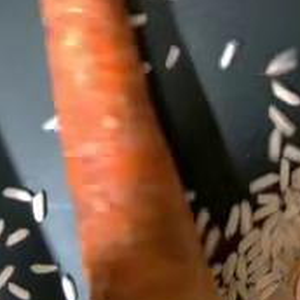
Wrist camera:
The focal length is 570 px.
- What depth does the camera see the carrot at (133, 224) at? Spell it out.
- ten centimetres
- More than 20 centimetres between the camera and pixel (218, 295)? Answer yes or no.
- no
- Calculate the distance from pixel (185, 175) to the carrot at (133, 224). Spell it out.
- two centimetres
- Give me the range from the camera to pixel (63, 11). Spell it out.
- eleven centimetres
